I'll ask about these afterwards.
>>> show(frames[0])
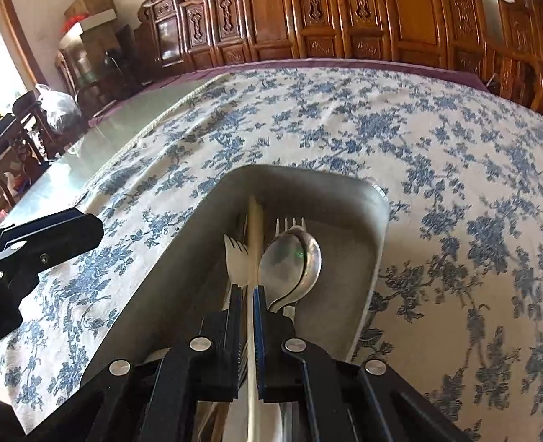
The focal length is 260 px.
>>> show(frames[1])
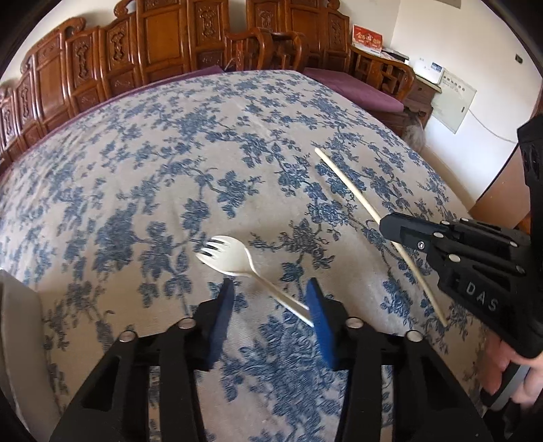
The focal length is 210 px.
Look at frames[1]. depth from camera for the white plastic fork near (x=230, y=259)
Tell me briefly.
126 millimeters, roughly.
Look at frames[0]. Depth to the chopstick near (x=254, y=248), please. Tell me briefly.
The chopstick near (x=254, y=248) sits about 181 millimeters away.
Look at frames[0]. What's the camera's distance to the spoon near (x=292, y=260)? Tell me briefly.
The depth is 166 millimeters.
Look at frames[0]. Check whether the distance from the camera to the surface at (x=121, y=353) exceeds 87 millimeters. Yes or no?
yes
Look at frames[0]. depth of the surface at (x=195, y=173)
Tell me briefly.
Approximately 304 millimeters.
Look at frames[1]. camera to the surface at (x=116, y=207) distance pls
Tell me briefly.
It's 163 millimeters away.
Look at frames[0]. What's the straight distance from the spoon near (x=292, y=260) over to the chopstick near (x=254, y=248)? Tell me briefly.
About 30 millimeters apart.
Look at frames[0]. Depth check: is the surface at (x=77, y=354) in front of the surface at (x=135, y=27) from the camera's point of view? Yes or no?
yes
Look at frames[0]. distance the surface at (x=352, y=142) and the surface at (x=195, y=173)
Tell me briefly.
About 192 millimeters.
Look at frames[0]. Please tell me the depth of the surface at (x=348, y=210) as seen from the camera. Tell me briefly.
181 millimeters from the camera.
